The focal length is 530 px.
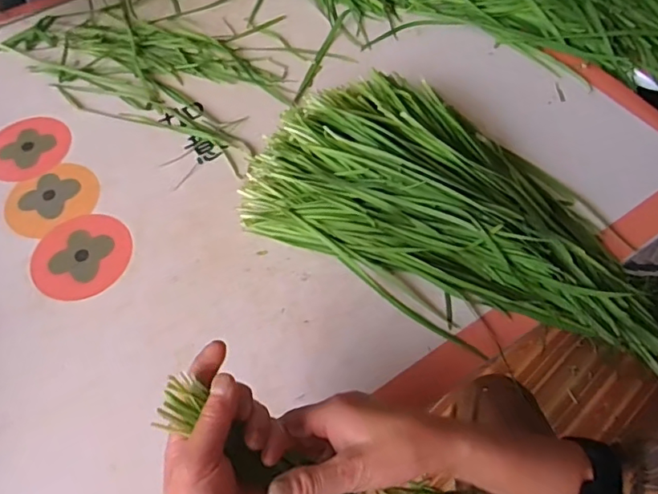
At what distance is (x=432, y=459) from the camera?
33.3 centimetres

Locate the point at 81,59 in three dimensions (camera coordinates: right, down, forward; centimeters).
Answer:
(-31.5, -24.0, 69.9)

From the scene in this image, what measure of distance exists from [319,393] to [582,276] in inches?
10.01

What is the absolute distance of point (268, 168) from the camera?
0.546 metres

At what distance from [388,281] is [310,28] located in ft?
1.305

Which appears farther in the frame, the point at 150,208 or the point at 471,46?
the point at 471,46

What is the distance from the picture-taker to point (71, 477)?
1.399 ft

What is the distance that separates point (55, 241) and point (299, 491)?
0.372 meters

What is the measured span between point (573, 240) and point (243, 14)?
0.534m

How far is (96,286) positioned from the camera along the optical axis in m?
0.516

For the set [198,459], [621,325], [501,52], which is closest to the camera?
[198,459]

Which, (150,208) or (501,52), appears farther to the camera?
(501,52)

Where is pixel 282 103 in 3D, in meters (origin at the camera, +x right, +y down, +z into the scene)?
(-0.053, -0.170, 0.629)

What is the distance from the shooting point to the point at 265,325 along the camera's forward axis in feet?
1.564

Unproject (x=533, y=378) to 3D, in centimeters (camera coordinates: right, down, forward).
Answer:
(45.2, 29.0, 114.6)

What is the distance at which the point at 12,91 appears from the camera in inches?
26.82

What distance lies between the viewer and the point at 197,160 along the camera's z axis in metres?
0.596

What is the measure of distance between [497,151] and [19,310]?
48.7 cm

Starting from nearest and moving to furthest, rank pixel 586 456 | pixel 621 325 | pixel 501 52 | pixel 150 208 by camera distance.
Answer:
pixel 586 456 < pixel 621 325 < pixel 150 208 < pixel 501 52

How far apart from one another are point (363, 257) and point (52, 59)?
0.506 meters

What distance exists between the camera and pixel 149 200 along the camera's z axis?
1.868 ft

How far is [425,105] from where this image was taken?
0.555 meters

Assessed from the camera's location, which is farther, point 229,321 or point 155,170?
point 155,170
